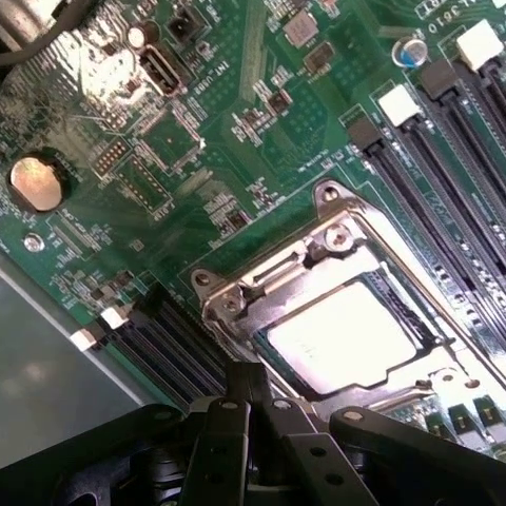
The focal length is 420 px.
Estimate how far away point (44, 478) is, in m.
0.078
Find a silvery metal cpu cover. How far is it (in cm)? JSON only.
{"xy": [233, 305], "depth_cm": 15.5}
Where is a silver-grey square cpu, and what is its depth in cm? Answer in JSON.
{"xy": [343, 331], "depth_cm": 14.8}
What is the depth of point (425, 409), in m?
0.166
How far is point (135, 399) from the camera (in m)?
0.189
